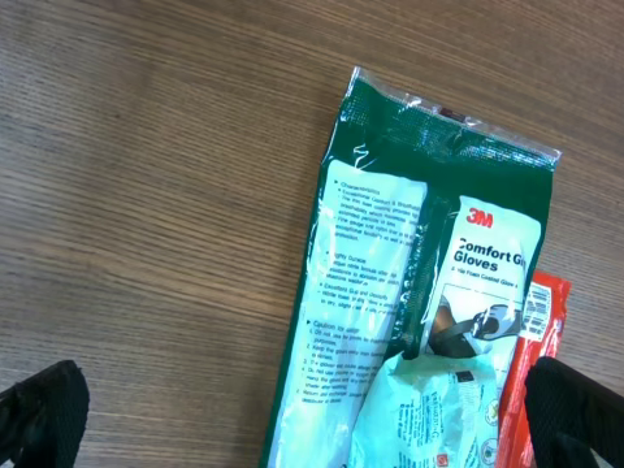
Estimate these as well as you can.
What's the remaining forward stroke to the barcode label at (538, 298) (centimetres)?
Ignoring sideways offset, the barcode label at (538, 298) is ahead of the fingertips along the gripper's axis by 12.8cm.
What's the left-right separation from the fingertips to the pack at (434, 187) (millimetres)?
Measured left/right from the fingertips, the pack at (434, 187) sits 63mm to the right.
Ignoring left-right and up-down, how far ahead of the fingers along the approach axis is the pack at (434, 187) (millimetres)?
The forward distance from the fingertips along the tool axis to the pack at (434, 187) is 131mm.
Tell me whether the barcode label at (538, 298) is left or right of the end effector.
In the photo, the barcode label at (538, 298) is found to the right of the gripper.
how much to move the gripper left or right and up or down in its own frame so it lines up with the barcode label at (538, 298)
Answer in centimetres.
The sideways and vertical offset from the gripper's axis to the barcode label at (538, 298) is 13.0cm to the right and 6.5cm down.
